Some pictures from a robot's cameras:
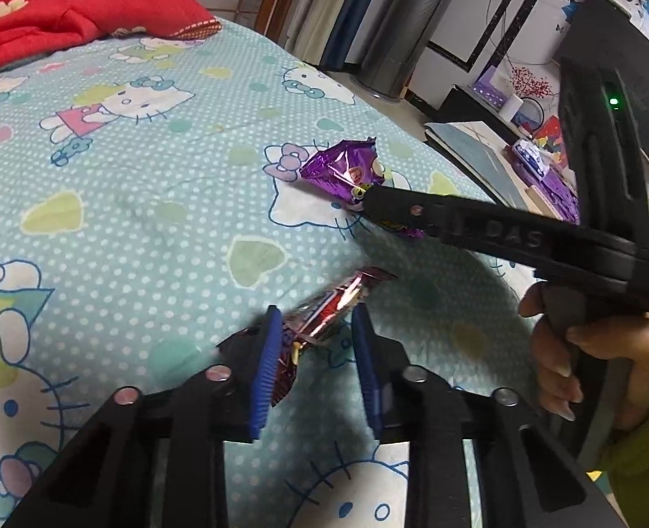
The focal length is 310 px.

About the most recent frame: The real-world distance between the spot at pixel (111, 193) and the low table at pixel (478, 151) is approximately 101 centimetres.
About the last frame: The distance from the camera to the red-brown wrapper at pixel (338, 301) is 14 centimetres.
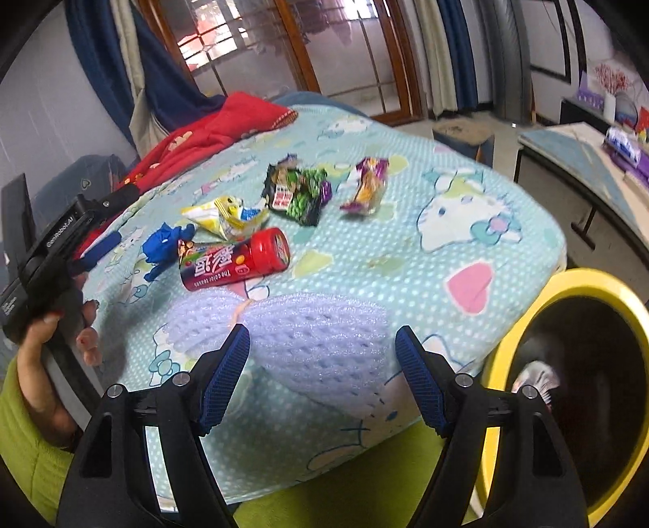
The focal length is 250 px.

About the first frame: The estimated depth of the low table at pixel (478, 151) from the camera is 86 centimetres.
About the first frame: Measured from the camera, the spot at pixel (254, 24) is 153 centimetres away.
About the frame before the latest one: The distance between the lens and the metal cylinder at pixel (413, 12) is 155 centimetres.
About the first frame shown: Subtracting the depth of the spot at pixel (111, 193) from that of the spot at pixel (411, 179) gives 12 centimetres.
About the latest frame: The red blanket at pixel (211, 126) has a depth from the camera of 49 centimetres.
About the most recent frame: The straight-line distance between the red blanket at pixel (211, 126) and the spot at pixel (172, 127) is 82 centimetres.
